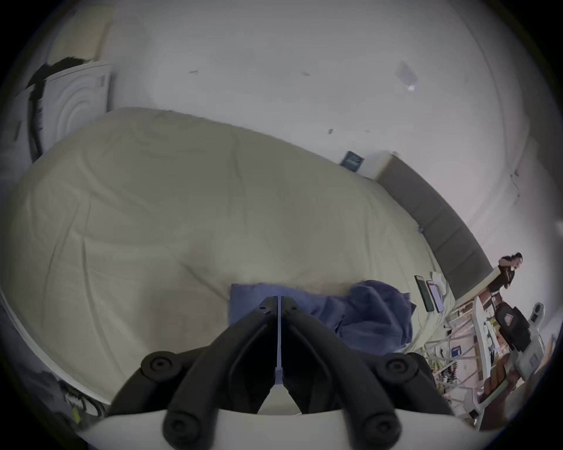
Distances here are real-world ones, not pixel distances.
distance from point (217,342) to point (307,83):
1.170 m
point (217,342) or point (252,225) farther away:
point (252,225)
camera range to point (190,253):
0.220 m
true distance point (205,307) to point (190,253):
0.083 m
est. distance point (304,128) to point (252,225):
0.971 m
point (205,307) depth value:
0.181 m
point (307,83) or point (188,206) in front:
point (188,206)
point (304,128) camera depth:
0.993 m
